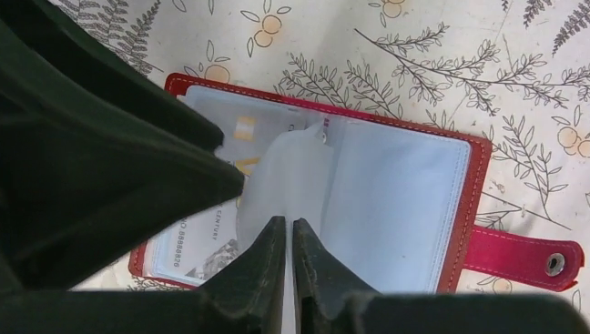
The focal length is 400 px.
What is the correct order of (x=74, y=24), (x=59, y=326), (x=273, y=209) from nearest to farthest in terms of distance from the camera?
1. (x=59, y=326)
2. (x=74, y=24)
3. (x=273, y=209)

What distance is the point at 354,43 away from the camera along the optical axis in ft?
0.63

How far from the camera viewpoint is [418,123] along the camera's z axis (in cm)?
19.0

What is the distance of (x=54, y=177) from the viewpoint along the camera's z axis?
4.06 inches

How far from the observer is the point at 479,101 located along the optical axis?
0.19 meters

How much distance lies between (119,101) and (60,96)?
0.143 ft

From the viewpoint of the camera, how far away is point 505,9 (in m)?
0.19

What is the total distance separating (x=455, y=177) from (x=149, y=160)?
0.432ft

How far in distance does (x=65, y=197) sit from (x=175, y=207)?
0.04m

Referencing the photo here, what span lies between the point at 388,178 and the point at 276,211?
5.4cm

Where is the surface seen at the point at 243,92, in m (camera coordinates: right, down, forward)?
(-0.025, -0.036, 0.191)

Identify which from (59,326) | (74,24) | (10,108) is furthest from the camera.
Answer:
(74,24)

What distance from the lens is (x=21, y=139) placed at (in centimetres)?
9.1

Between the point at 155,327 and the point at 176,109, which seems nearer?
the point at 155,327

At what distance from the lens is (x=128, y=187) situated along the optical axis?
11.9cm

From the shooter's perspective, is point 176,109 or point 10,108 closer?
point 10,108

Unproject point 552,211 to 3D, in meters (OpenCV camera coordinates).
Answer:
(0.122, 0.021, 0.186)

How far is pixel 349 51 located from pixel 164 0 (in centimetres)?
9.6

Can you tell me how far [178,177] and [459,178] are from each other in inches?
4.84

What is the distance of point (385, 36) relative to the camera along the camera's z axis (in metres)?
0.19

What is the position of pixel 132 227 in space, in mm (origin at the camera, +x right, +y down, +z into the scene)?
(-55, 20, 132)

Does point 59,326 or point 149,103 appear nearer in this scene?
point 59,326

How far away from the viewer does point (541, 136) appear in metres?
0.19
